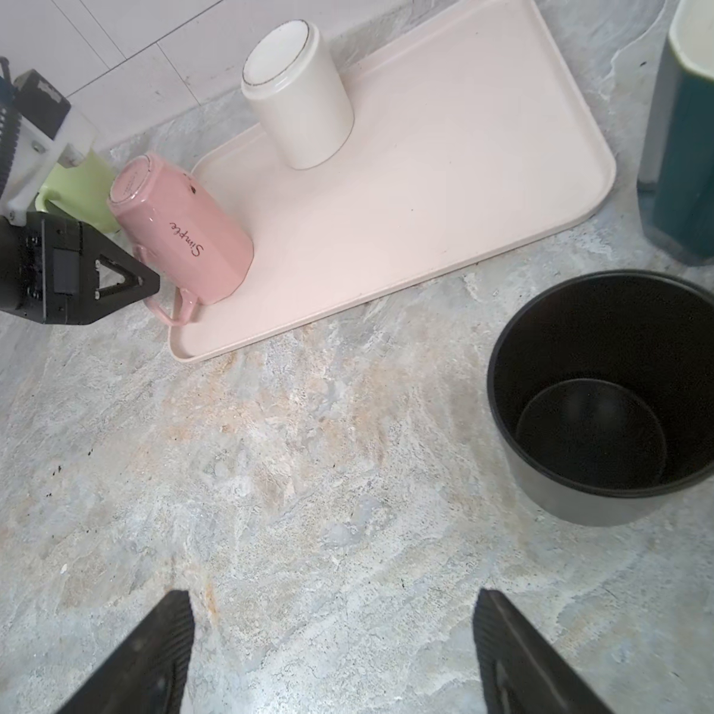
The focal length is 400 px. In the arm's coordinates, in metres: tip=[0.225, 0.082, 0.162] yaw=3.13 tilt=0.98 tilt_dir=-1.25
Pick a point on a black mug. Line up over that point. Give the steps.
Black mug: at (630, 370)
Going straight down, the gripper lands at: (458, 593)
Error right in the image ≈ 0.101 m
Error up in the image ≈ 0.095 m
Image right, in the arm's axes = (cos(yaw), sin(yaw)) = (cos(3.13), sin(3.13)) = (-1.000, 0.012)
Image up, in the arm's axes = (-sin(yaw), cos(yaw)) = (-0.012, -1.000)
Move = error right × image right + error up × image up = 0.101 × (-1.000, 0.012) + 0.095 × (-0.012, -1.000) = (-0.102, -0.094) m
New position = tip + move = (0.225, 0.082) + (-0.102, -0.094) = (0.123, -0.012) m
Length of the move = √((-0.102)² + (-0.094)²) = 0.139 m
Lined up before the move (within 0.02 m)? 0.139 ≥ 0.02, so no
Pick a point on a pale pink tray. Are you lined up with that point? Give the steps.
Pale pink tray: at (475, 162)
Going straight down, the gripper lands at: (458, 593)
Error right in the image ≈ 0.051 m
Error up in the image ≈ 0.289 m
Image right, in the arm's axes = (cos(yaw), sin(yaw)) = (cos(3.13), sin(3.13)) = (-1.000, 0.012)
Image up, in the arm's axes = (-sin(yaw), cos(yaw)) = (-0.012, -1.000)
Move = error right × image right + error up × image up = 0.051 × (-1.000, 0.012) + 0.289 × (-0.012, -1.000) = (-0.054, -0.288) m
New position = tip + move = (0.225, 0.082) + (-0.054, -0.288) = (0.171, -0.206) m
Length of the move = √((-0.054)² + (-0.288)²) = 0.293 m
Lined up (within 0.02 m)? 0.293 ≥ 0.02, so no
